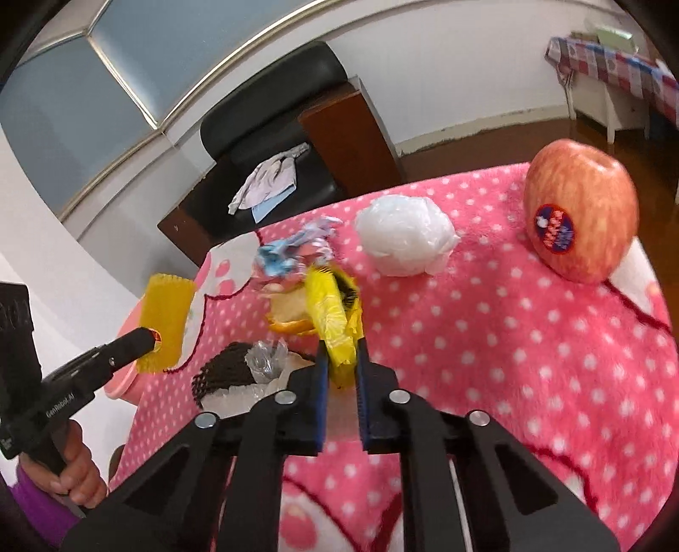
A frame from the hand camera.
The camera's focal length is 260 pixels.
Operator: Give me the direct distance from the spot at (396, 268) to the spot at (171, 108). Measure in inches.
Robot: 69.6 inches
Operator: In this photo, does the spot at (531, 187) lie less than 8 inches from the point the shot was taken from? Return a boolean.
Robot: True
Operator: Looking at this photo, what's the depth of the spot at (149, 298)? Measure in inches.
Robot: 6.1 inches
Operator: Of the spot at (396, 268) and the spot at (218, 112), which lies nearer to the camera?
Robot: The spot at (396, 268)
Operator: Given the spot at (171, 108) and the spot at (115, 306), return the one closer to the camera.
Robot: The spot at (115, 306)
